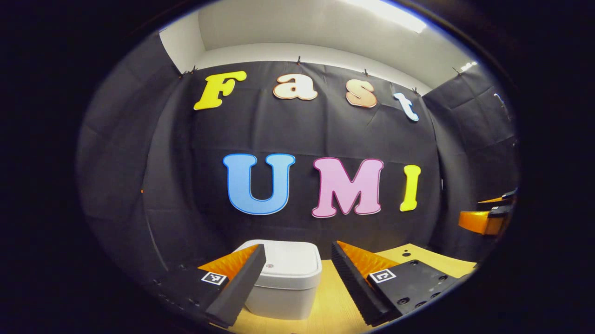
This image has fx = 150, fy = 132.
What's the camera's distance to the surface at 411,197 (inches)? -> 26.3 inches
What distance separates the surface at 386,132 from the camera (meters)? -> 0.669 meters
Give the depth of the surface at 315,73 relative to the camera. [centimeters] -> 67.6 centimeters
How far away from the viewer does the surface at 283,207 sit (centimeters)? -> 64.8 centimeters
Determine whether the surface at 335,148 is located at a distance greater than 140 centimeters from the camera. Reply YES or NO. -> NO
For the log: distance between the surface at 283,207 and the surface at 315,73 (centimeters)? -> 85.0 centimeters
